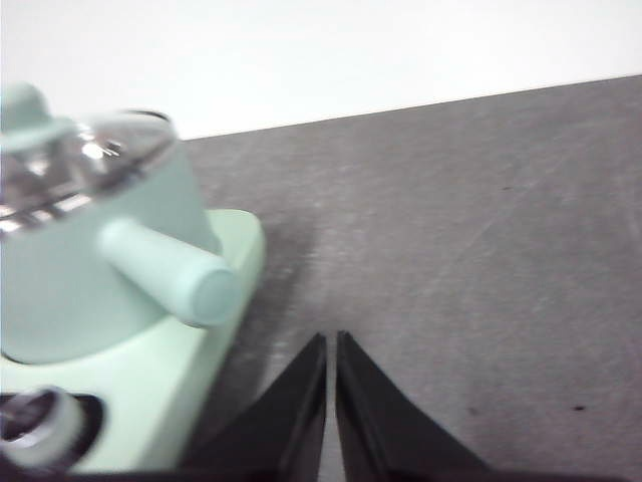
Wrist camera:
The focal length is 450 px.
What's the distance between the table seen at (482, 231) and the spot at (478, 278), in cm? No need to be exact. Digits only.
6
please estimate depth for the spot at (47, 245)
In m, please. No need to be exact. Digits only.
0.22
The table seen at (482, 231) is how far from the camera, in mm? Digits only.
376
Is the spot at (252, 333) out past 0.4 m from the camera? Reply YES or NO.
NO
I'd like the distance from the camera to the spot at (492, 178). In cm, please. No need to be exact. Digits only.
45
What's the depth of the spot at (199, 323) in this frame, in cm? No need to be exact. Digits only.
19
